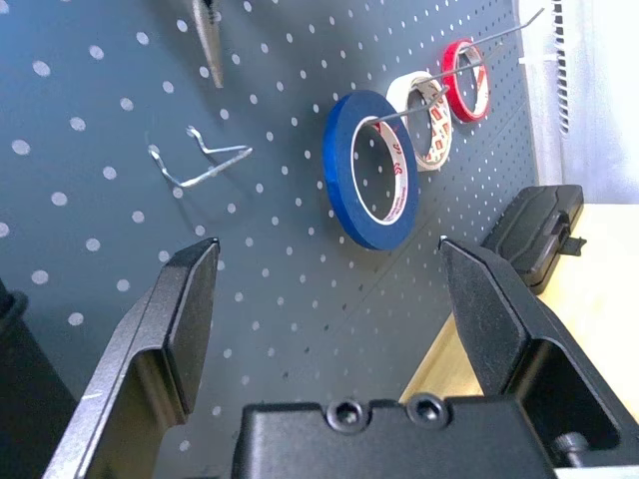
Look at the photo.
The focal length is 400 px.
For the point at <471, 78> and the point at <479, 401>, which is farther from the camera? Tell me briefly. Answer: I think the point at <471, 78>.
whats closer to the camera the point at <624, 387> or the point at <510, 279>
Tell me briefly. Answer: The point at <510, 279> is nearer.
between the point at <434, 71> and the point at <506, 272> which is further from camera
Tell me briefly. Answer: The point at <434, 71> is the farther one.
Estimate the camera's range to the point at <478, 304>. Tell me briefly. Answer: Around 10.5 cm.
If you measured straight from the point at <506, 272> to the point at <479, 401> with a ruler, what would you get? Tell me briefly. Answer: approx 4.7 cm
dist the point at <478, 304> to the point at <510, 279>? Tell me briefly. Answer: Looks like 1.1 cm.
